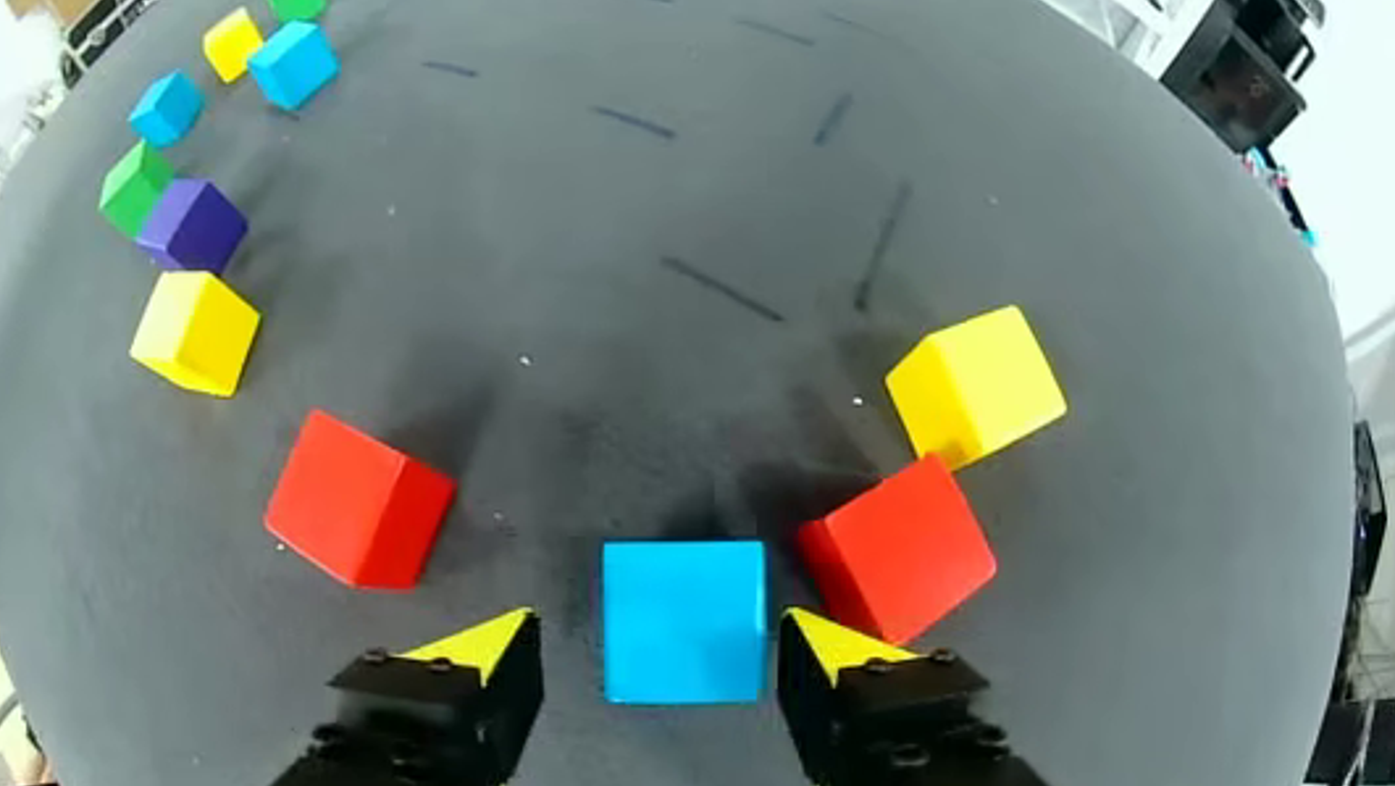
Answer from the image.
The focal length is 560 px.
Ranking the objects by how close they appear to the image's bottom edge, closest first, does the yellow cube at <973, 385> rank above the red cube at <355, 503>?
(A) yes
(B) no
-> B
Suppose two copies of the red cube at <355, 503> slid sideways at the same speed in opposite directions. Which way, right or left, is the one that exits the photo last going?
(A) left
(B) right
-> B
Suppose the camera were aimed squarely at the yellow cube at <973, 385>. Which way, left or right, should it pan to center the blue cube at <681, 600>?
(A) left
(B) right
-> A
